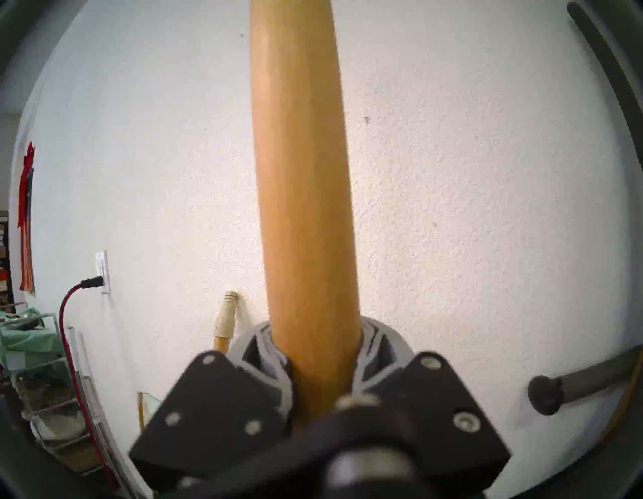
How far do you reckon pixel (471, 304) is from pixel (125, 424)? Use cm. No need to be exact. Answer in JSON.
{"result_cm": 101}
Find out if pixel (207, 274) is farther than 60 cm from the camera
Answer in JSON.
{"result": false}
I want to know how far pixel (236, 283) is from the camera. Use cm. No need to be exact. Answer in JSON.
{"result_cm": 40}
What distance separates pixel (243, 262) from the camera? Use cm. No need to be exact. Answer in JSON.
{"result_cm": 39}
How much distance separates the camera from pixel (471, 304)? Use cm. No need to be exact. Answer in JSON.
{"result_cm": 27}
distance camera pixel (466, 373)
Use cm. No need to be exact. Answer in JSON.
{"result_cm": 28}
